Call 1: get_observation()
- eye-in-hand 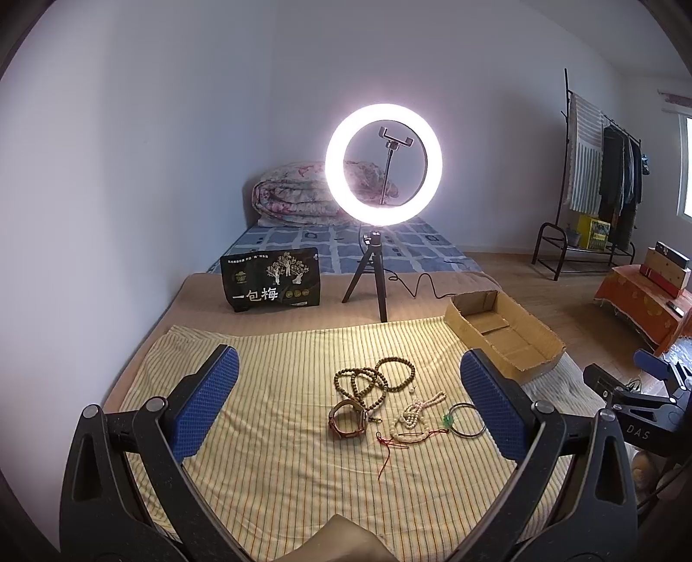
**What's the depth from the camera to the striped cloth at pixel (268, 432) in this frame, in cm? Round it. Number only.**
33

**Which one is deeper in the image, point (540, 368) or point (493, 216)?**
point (493, 216)

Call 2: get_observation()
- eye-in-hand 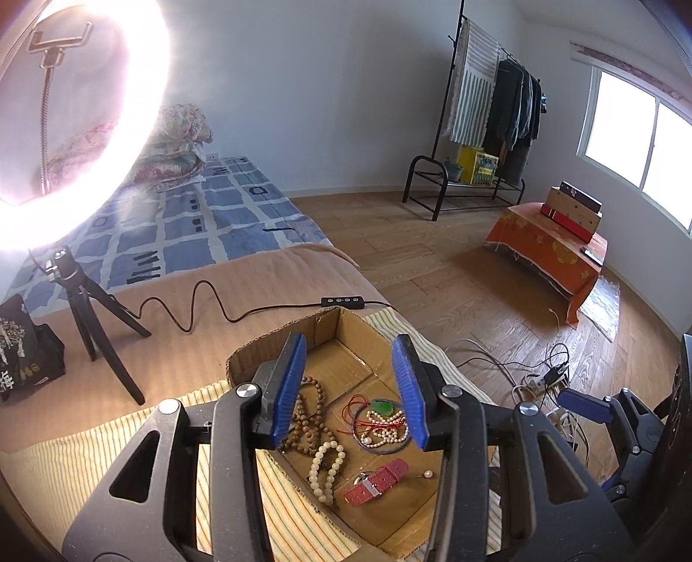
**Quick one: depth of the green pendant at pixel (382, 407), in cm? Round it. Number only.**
28

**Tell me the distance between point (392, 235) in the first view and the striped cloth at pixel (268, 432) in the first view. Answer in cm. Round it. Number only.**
107

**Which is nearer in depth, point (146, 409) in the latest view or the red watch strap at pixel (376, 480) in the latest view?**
red watch strap at pixel (376, 480) in the latest view

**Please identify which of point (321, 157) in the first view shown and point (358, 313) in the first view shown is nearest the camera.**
point (358, 313) in the first view shown

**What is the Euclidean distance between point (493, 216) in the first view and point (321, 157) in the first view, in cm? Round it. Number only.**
142

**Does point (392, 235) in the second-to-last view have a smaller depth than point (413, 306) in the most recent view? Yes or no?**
No.

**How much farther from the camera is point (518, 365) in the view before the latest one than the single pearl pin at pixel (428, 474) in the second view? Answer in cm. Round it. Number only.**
22

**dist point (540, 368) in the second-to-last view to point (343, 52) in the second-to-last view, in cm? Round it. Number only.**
195

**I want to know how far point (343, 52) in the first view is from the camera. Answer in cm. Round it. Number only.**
134

